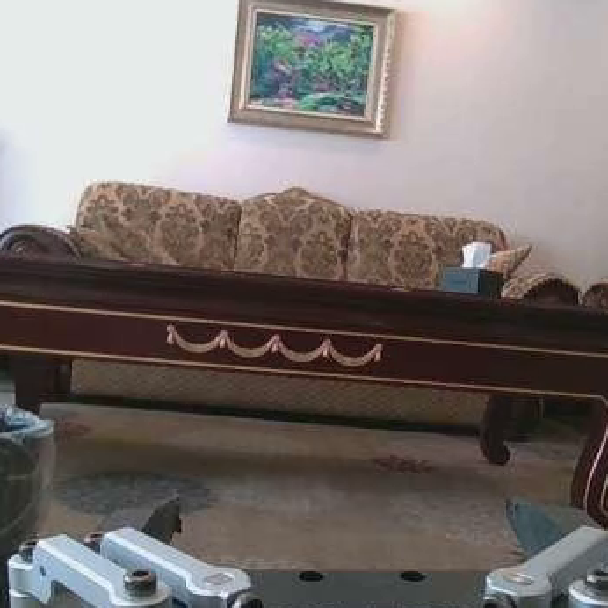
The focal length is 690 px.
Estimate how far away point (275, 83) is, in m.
3.484
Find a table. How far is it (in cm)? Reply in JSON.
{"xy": [285, 340], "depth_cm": 145.3}
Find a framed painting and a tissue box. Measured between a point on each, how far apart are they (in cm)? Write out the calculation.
Framed painting: pixel (311, 64), depth ≈ 348.4 cm
Tissue box: pixel (473, 275), depth ≈ 178.6 cm
Difference across the image ≈ 133.0 cm
Depth difference = 348.4 − 178.6 = 169.8 cm
Straight-line distance = √(difference across the image² + depth difference²) = √(133.0² + 169.8²) = 215.7 cm
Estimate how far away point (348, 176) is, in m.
3.546
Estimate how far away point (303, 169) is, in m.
3.531
